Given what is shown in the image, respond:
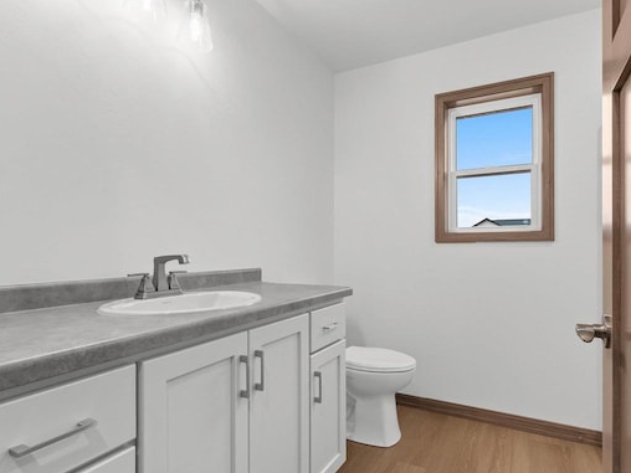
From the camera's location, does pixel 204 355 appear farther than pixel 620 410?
Yes

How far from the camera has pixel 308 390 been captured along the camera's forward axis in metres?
1.46

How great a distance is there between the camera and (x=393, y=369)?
1978 millimetres

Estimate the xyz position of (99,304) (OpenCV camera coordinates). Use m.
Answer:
(-0.70, 0.22, 1.29)

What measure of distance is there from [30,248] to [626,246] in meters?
1.51

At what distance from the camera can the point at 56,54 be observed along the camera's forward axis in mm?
1286

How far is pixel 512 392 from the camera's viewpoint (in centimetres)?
224

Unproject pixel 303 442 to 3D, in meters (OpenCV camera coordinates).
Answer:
(-0.04, 0.77, 1.42)

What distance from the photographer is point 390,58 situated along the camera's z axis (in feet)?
8.81

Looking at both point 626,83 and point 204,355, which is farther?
point 204,355

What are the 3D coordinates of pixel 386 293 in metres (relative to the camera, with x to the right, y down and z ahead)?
(0.51, 0.40, 2.67)

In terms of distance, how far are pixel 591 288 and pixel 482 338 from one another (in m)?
0.67

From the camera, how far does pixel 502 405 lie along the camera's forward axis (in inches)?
89.2

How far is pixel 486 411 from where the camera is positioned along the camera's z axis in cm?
230

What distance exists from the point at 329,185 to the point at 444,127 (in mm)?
883

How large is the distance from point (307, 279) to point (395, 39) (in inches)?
64.8

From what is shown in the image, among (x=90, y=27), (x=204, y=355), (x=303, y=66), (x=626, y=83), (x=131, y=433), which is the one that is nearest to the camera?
(x=626, y=83)

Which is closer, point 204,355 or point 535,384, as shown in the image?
point 204,355

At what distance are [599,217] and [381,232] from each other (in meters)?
1.28

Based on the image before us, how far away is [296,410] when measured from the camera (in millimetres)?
1391

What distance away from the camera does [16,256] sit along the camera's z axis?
1.17 m

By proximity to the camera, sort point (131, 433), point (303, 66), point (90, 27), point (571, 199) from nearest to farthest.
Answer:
point (131, 433)
point (90, 27)
point (571, 199)
point (303, 66)

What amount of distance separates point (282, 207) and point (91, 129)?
1135 millimetres
